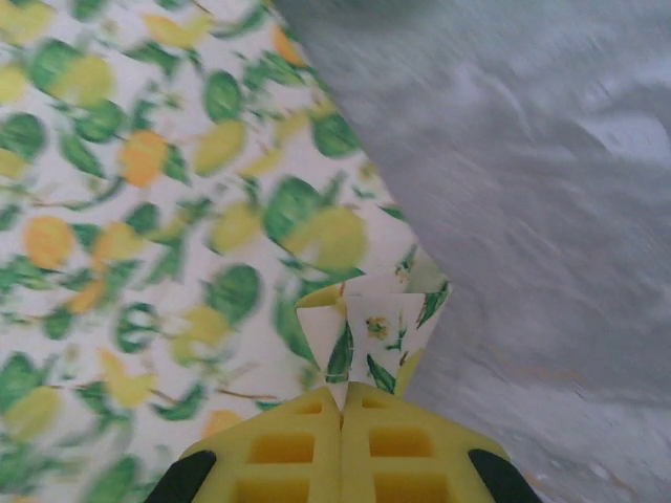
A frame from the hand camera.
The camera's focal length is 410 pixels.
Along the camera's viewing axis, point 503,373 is 15 cm out.
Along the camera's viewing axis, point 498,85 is 17 cm out.
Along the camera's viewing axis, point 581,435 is 15 cm out.
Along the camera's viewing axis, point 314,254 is 16 cm out.
